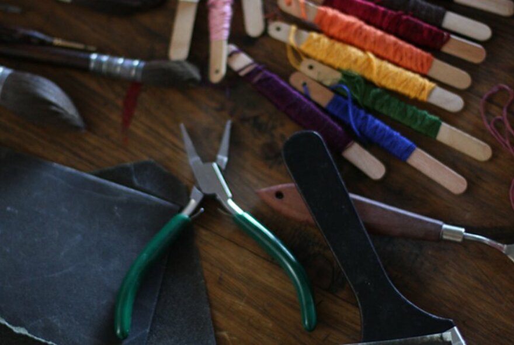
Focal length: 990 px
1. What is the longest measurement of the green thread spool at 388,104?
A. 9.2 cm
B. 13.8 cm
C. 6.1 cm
C
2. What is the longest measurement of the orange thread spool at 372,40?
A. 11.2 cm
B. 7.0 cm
B
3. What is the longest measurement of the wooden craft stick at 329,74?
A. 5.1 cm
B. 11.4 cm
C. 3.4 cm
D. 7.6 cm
B
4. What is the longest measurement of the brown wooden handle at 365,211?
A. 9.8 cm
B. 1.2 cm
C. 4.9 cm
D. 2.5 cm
A
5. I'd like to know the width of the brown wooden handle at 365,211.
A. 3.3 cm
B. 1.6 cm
B
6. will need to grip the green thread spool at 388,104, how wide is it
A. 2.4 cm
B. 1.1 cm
B
